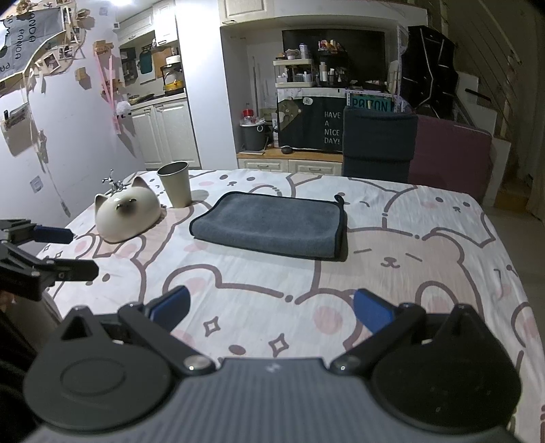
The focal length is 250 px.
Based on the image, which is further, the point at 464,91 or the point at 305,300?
the point at 464,91

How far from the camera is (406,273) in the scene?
15.61 inches

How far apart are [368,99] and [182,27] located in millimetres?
1790

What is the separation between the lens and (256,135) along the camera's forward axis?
2.261 metres

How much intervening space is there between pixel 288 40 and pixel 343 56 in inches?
22.89

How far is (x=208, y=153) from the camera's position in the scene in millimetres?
2427

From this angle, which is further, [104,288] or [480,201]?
[480,201]

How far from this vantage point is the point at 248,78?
2241 mm

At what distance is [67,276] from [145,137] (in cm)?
291.4

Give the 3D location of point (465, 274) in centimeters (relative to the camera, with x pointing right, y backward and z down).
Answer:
(36.0, -36.8, 7.9)

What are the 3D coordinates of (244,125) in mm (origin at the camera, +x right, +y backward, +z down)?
(-256, -2222, -997)

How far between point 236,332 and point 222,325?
0.083ft

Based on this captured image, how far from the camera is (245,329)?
346 mm

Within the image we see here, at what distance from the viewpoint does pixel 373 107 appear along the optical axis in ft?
5.758

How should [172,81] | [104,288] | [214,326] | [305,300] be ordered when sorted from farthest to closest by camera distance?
1. [172,81]
2. [104,288]
3. [305,300]
4. [214,326]

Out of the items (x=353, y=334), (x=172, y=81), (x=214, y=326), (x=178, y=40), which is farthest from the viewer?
(x=172, y=81)

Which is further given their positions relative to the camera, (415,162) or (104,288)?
(415,162)

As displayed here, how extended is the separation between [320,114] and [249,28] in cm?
109.9

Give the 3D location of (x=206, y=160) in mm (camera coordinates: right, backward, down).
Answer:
(-671, -2485, -740)

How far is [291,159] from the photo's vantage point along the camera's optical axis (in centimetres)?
222.2

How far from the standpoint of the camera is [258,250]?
0.480m

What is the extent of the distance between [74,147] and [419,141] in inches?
83.53

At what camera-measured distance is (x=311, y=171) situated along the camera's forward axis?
2239 mm
